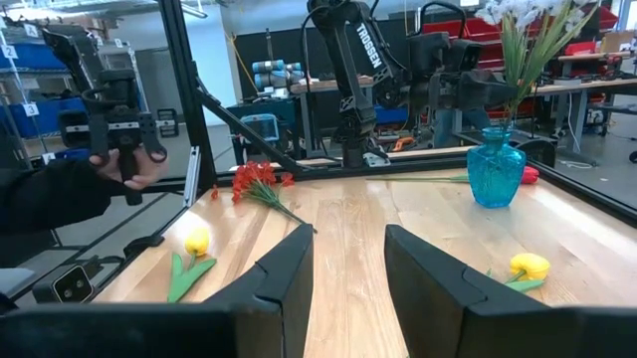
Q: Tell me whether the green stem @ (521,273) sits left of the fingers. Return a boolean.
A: False
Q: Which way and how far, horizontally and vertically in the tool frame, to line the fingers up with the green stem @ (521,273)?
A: Right 21.3 centimetres, then down 16.7 centimetres
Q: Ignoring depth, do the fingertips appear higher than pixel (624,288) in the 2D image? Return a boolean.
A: True
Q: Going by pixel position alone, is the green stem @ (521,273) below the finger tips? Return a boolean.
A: True
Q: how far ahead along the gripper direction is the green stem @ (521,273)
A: 20.1 centimetres
